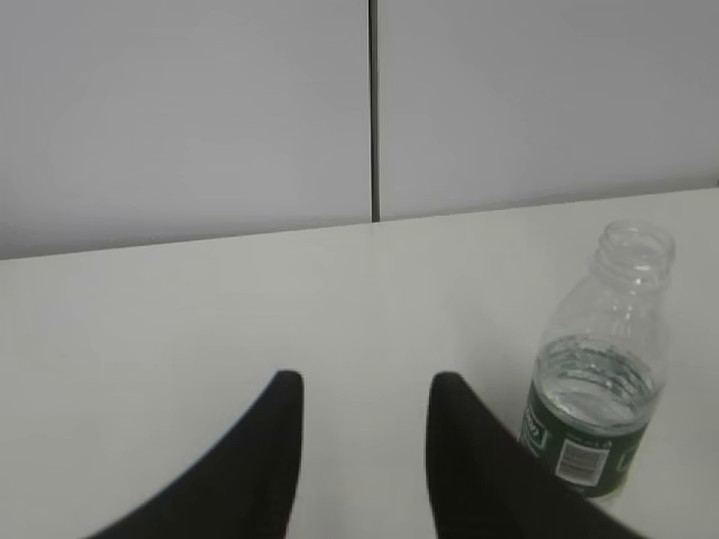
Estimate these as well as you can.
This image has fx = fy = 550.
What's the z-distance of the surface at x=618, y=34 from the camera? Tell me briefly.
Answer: 52.4 cm from the camera.
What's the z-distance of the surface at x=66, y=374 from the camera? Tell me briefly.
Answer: 41.2 cm from the camera.
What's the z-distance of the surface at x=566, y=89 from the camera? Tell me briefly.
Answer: 54.8 cm from the camera.
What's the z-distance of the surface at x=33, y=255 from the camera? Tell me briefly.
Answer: 56.6 cm from the camera.
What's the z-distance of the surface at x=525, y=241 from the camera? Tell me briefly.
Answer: 54.9 cm from the camera.
